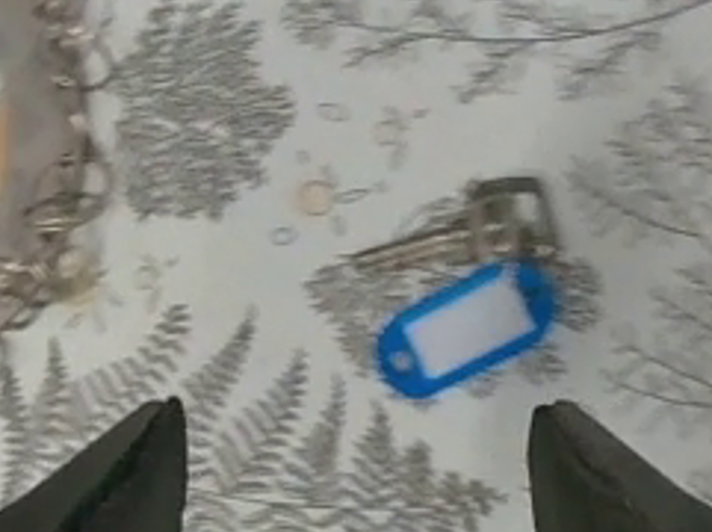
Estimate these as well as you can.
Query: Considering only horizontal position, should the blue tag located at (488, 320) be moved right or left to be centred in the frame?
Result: Left
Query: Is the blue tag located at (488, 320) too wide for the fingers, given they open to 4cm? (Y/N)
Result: N
